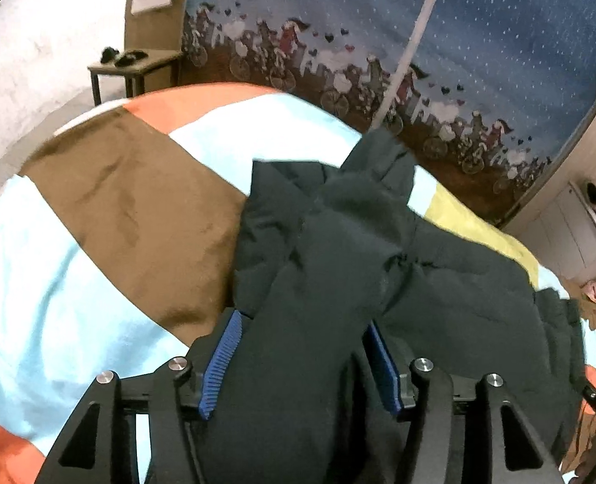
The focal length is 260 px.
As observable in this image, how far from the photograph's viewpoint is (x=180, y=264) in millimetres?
210

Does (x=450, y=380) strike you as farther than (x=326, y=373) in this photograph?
No

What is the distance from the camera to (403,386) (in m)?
0.07

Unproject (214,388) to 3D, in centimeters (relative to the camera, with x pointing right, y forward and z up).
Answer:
(-2.8, 7.5, -5.0)

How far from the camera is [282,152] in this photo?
0.937 ft

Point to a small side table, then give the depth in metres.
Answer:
(133, 67), 0.570 metres

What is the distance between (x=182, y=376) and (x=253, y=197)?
15.9cm

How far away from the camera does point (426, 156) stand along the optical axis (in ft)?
2.61

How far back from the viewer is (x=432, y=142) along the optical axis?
2.450ft

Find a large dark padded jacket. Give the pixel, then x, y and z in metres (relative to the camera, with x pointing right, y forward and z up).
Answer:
(459, 300), at (0.122, 0.166, -0.044)

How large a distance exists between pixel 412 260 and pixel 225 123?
0.25 meters

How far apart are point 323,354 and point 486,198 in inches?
44.45

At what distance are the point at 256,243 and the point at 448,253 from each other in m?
0.16

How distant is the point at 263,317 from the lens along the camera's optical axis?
10.9cm

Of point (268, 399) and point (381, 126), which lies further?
point (381, 126)

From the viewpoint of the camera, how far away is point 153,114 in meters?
0.25

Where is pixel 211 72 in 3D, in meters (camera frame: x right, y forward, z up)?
(-0.318, 0.762, 0.622)

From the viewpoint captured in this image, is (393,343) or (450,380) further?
(393,343)

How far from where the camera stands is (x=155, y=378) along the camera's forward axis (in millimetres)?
63
